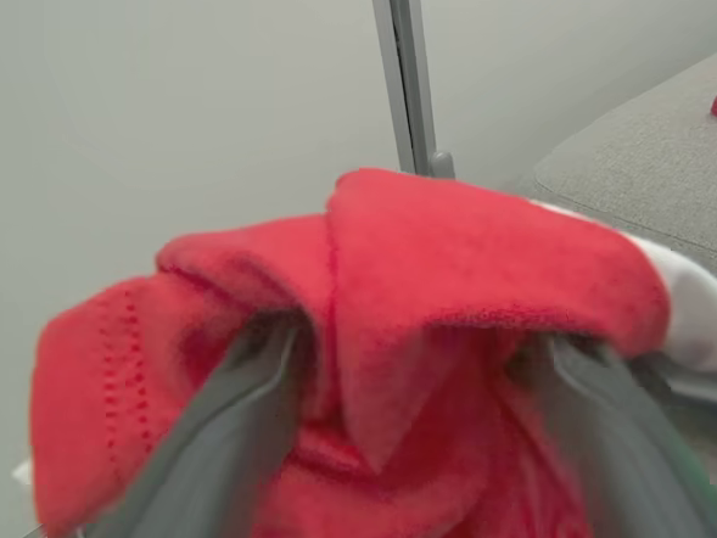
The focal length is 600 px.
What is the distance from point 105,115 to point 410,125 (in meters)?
0.387

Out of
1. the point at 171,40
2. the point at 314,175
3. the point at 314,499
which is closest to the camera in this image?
the point at 314,499

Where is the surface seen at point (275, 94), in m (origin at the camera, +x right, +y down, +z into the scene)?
(-0.088, -0.191, 0.658)

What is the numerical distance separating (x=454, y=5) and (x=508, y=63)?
149 millimetres

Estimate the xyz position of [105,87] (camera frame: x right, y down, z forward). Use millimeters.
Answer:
(-224, -164, 555)

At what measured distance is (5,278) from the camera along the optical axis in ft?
1.854

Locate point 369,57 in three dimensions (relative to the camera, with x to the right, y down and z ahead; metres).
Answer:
(0.015, -0.256, 0.712)

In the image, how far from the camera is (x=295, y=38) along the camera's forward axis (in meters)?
0.644

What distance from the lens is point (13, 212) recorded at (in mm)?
549

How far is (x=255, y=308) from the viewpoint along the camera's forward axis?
0.098 m

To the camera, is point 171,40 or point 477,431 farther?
point 171,40

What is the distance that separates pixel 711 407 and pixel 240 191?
2.043 feet

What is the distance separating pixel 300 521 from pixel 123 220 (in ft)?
1.830

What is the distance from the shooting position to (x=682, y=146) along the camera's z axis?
0.486 metres

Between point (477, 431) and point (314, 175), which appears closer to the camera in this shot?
point (477, 431)

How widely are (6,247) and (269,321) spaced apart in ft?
1.794

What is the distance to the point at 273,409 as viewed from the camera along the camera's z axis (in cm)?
8.7

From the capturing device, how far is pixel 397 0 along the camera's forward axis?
708mm

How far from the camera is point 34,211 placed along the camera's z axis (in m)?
0.560

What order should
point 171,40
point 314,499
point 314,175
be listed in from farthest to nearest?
point 314,175, point 171,40, point 314,499

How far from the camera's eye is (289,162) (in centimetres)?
69.9

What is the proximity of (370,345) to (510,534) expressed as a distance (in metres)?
0.055
